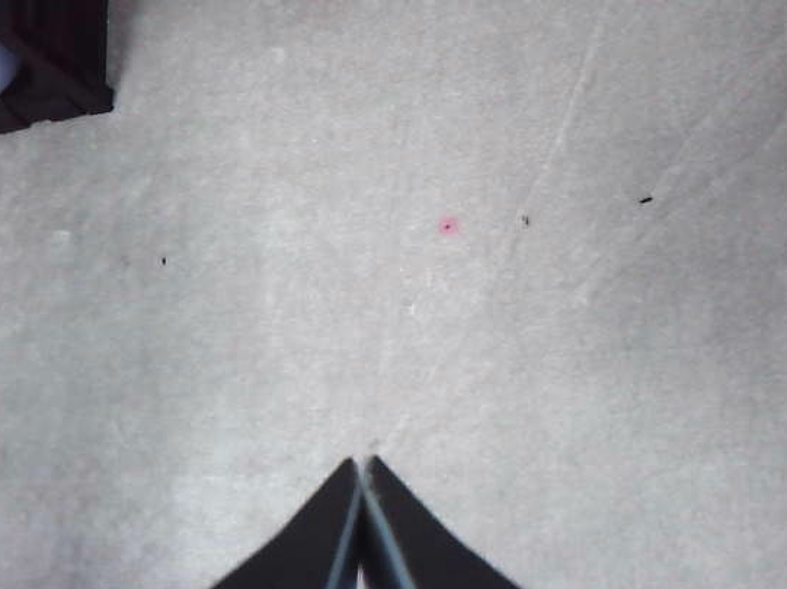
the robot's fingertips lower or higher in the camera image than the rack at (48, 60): lower
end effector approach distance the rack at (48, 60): 26.3 cm
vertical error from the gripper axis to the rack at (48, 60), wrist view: 8.8 cm up
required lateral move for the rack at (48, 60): left
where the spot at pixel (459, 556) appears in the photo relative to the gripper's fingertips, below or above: below
